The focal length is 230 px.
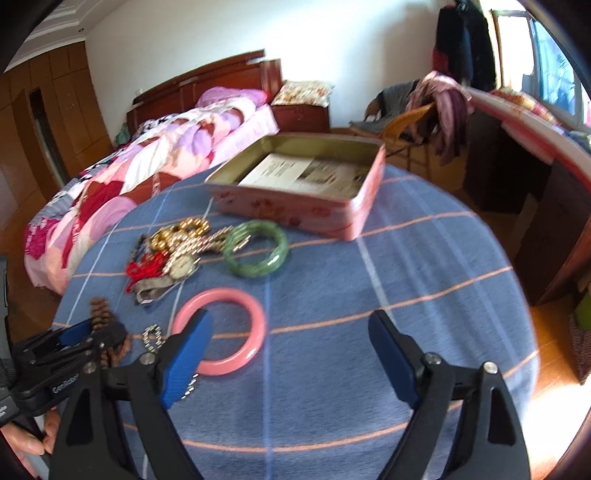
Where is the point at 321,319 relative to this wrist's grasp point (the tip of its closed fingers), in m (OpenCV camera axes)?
(0.024, 0.014, 0.036)

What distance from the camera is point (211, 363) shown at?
0.457ft

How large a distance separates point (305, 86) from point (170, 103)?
1.503 m

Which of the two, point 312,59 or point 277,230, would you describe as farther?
point 312,59

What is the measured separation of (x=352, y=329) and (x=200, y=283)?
0.147 metres

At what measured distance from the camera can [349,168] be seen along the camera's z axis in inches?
12.09

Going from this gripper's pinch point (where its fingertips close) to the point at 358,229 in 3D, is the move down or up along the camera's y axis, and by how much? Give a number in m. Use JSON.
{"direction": "up", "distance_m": 0.060}

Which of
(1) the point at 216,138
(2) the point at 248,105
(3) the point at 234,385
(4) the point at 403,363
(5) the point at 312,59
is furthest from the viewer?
(5) the point at 312,59

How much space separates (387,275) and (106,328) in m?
0.254

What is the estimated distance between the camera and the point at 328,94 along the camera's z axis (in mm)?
1694

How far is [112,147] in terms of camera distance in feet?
7.975

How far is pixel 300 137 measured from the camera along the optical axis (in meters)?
0.319

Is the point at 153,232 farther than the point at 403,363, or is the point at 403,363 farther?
the point at 153,232

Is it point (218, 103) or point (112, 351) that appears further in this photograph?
point (218, 103)

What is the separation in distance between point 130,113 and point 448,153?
3292 mm

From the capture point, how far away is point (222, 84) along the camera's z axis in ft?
5.708

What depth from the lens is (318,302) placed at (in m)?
0.176

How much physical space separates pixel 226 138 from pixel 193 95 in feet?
4.630

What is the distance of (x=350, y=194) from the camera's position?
267 millimetres

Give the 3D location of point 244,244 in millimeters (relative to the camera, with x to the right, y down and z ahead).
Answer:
(-47, -8, 237)

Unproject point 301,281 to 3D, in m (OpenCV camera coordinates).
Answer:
(0.011, 0.025, 0.194)

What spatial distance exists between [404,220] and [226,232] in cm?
19.6

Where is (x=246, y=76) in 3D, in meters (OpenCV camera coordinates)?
(-0.402, -1.700, 1.679)

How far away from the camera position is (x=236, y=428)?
4.37 inches

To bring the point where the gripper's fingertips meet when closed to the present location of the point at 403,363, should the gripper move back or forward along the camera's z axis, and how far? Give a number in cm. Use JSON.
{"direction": "back", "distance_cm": 5.9}

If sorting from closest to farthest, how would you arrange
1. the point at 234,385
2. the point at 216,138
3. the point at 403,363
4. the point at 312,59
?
1. the point at 403,363
2. the point at 234,385
3. the point at 216,138
4. the point at 312,59

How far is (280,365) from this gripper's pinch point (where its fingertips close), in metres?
0.045
